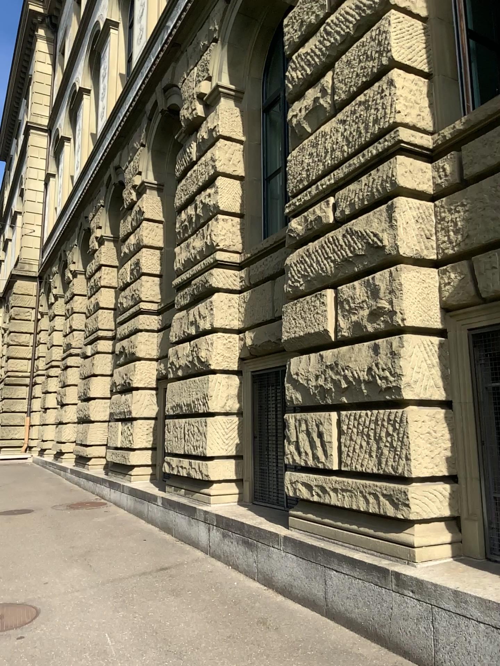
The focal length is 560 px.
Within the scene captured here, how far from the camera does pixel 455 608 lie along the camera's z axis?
10.0 feet

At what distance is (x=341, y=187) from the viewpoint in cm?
465

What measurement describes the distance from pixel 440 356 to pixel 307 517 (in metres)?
1.76

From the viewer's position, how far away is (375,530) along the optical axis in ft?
12.8

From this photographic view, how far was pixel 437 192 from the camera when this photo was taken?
13.1 ft

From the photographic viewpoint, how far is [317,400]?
4.60 m

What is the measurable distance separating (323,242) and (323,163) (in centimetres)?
72

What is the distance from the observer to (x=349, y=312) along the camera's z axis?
4.37 metres

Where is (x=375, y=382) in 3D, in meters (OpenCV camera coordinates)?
(0.91, 0.41, 3.99)

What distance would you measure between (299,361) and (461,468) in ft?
5.26

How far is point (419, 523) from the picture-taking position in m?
3.63

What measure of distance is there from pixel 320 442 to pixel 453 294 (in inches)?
62.7

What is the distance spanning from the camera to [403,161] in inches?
165

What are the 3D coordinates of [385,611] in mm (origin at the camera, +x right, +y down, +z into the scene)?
(876, 1834, 3561)

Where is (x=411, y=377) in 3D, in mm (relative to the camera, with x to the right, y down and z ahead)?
(1109, 351, 3787)

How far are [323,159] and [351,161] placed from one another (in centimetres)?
39

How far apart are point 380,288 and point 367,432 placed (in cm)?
106

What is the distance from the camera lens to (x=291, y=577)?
4.44m
